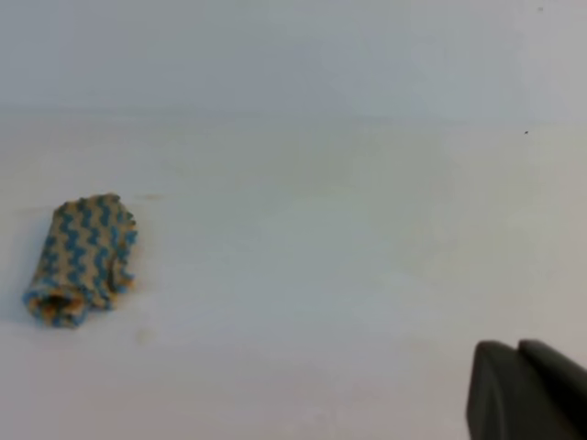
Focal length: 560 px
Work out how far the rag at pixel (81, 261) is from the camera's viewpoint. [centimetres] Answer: 37.6 cm
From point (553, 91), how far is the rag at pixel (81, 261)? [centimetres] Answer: 50.7 cm
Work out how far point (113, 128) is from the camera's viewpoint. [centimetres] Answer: 54.7 cm
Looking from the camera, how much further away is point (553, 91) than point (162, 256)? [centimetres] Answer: 19.1 cm
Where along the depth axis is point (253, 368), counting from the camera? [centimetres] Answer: 33.6 cm
